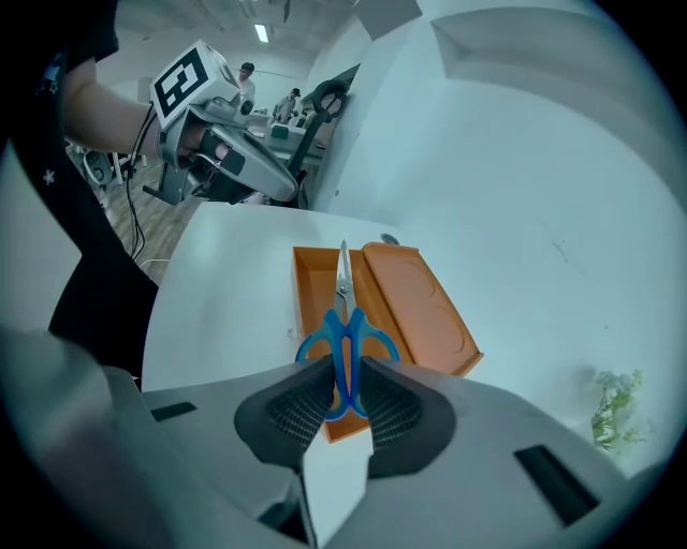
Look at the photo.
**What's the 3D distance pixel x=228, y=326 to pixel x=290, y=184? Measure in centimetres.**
21.1 centimetres

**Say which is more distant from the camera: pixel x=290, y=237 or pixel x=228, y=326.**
Pixel x=290, y=237

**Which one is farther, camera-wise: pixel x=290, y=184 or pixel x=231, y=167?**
Pixel x=290, y=184

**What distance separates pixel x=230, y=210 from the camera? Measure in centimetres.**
33.9 centimetres

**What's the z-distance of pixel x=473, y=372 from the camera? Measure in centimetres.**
29.9 centimetres

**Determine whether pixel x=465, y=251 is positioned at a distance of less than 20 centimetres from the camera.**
No

